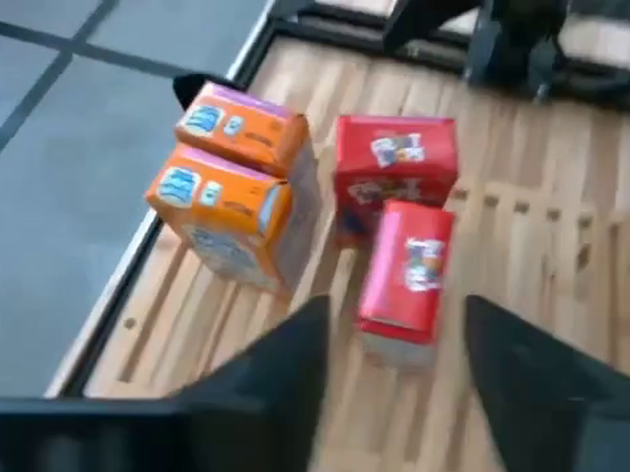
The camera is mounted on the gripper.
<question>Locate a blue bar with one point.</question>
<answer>I can't see the blue bar here.</answer>
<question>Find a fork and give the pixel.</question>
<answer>I'd need a view that shows the fork, and this one doesn't.</answer>
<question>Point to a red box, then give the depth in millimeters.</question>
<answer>(404, 276), 210 mm</answer>
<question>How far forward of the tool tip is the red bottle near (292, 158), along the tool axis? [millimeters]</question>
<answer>I don't see a red bottle.</answer>
